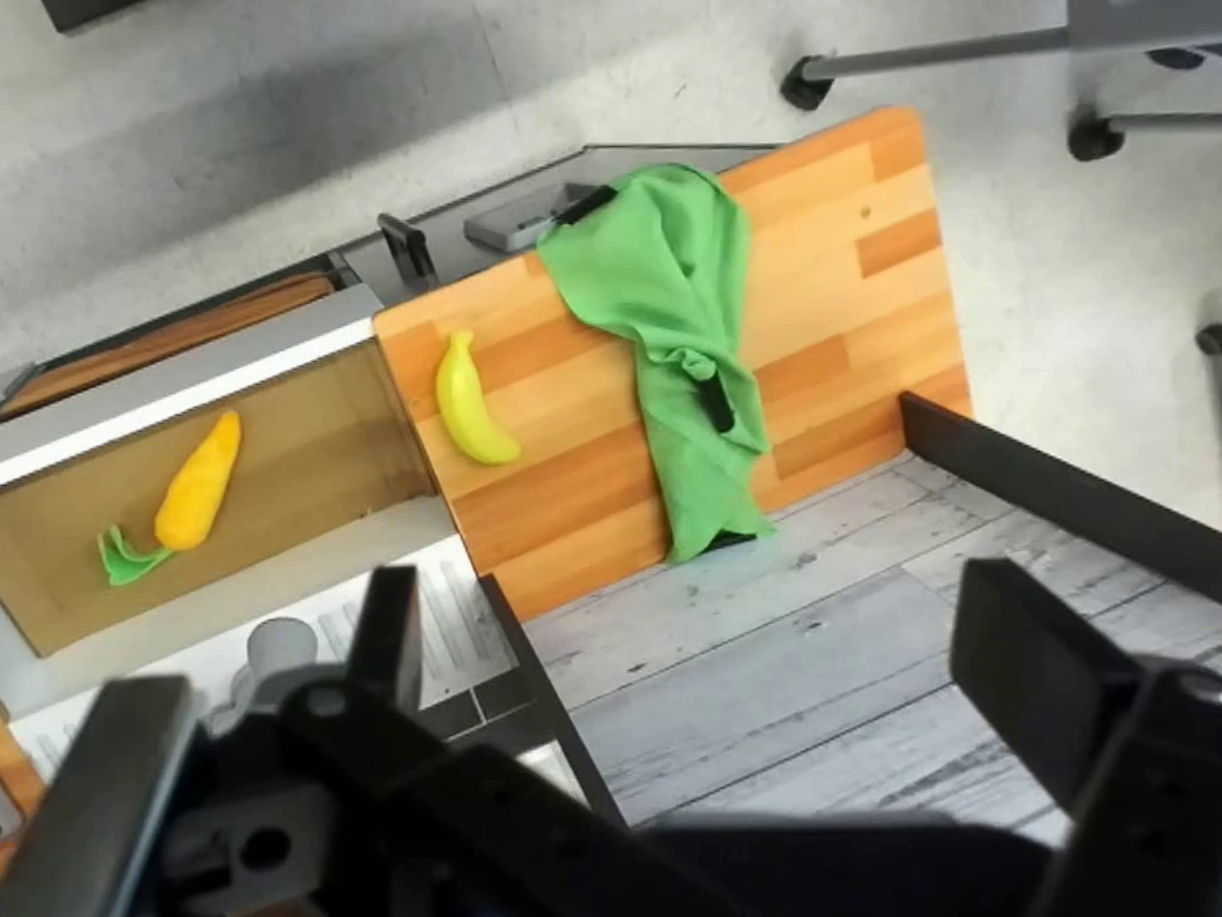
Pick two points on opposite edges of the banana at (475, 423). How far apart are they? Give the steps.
Actual size ≈ 8.3 cm
Opposite edges: (445, 350), (493, 466)
Size in the image = √((493 - 445)² + (466 - 350)²) = 126 px
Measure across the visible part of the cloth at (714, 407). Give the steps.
Actual size ≈ 26.5 cm
Opposite edges: (617, 177), (768, 532)
Size in the image = √((768 - 617)² + (532 - 177)²) = 386 px
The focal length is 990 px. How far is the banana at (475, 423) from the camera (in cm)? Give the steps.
Depth = focal length · actual size / size in the image = 990 · 8.3 / 126 = 65.2 cm
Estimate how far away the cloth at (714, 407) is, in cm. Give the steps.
Depth = focal length · actual size / size in the image = 990 · 26.5 / 386 = 68.0 cm
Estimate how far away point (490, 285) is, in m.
0.633
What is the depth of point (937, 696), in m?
0.525
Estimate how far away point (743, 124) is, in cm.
123.3
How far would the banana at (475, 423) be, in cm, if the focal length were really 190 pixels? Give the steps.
Depth = focal length · actual size / size in the image = 190 · 8.3 / 126 = 12.5 cm
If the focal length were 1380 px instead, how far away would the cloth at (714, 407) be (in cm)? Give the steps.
Depth = focal length · actual size / size in the image = 1380 · 26.5 / 386 = 94.7 cm
